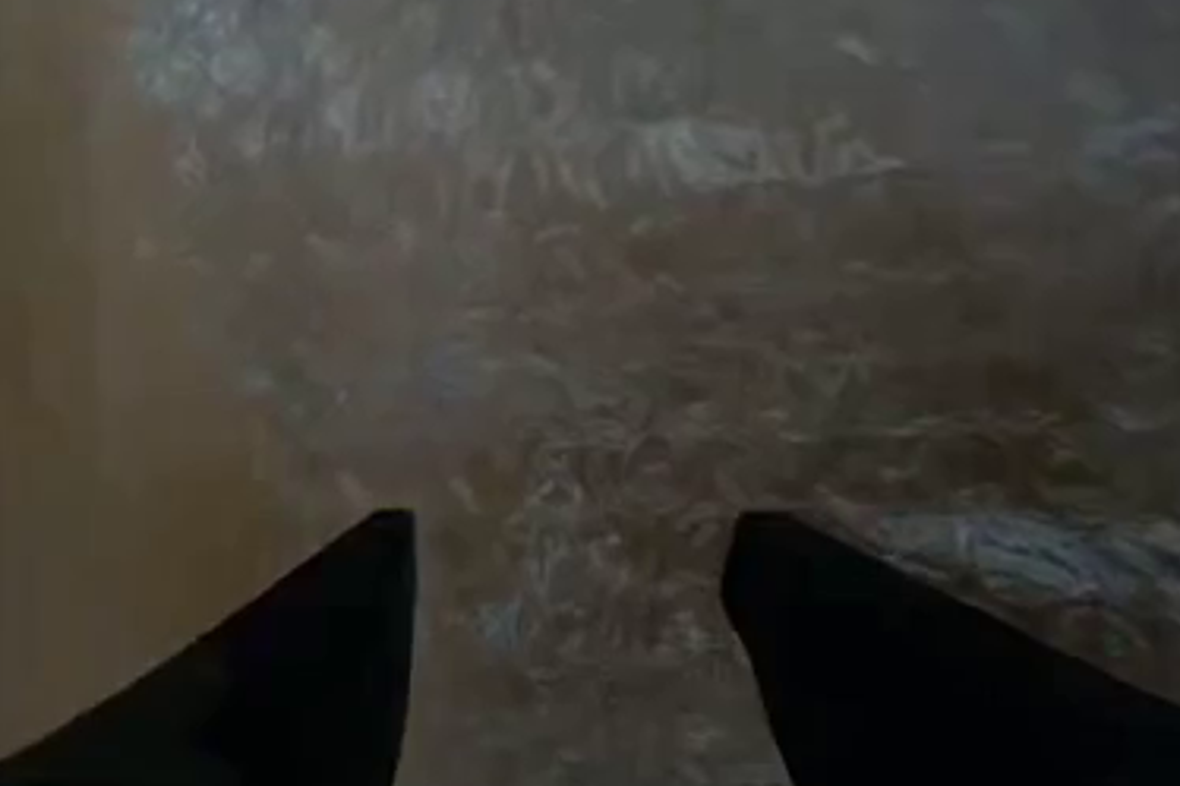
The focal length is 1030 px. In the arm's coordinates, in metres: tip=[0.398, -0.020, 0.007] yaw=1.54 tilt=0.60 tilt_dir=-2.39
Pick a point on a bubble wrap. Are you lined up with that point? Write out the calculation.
Bubble wrap: at (888, 175)
Going straight down, the gripper lands at: (602, 546)
Offset right in the picture: about 0.033 m
Offset up in the picture: about 0.038 m
Picture right, in the arm's axes = (cos(yaw), sin(yaw)) = (cos(1.54), sin(1.54)) = (0.031, 1.000)
Picture up, in the arm's axes = (-sin(yaw), cos(yaw)) = (-1.000, 0.031)
Move = offset right * picture right + offset up * picture up = 0.033 * (0.031, 1.000) + 0.038 * (-1.000, 0.031) = (-0.037, 0.034) m
Goal = tip + move = (0.398, -0.020) + (-0.037, 0.034) = (0.361, 0.014) m
Distance to move = sqrt((-0.037)^2 + 0.034^2) = 0.050 m
Lined up (within 0.02 m)? 0.050 >= 0.02, so no
